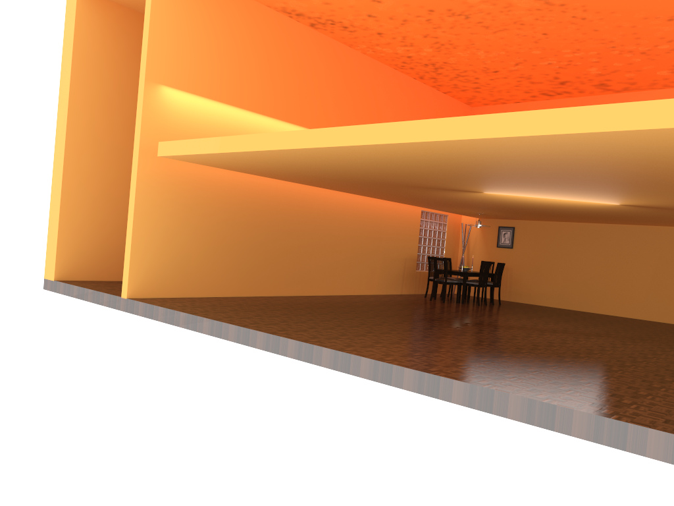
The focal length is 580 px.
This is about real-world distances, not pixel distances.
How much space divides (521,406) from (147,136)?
5.41 m

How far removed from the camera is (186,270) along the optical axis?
304 inches

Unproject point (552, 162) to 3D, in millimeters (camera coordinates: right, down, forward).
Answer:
(1780, -747, 4819)

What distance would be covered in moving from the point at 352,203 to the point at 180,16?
4183 mm

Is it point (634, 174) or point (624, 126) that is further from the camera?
point (634, 174)

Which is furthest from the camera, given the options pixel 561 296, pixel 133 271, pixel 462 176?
pixel 561 296

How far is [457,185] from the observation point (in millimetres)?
7034

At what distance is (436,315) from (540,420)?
4553 millimetres

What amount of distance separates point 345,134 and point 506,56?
230 inches

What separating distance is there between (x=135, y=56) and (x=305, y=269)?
4253 millimetres

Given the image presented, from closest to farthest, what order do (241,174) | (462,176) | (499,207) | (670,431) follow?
(670,431) < (462,176) < (241,174) < (499,207)

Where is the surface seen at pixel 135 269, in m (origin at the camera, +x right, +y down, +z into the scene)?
(-2.47, 0.21, 7.15)

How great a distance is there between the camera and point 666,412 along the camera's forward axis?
373 cm

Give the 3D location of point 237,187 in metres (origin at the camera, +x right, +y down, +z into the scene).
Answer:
(-1.41, -0.92, 8.24)

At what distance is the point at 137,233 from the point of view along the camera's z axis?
713 cm

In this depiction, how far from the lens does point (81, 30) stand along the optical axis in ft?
27.7

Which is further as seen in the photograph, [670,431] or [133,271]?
[133,271]

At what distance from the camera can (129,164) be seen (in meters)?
9.15

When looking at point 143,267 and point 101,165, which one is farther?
point 101,165

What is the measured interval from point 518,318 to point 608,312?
3186 mm

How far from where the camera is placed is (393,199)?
32.7ft

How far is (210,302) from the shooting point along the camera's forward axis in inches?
292

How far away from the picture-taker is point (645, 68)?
9589 mm
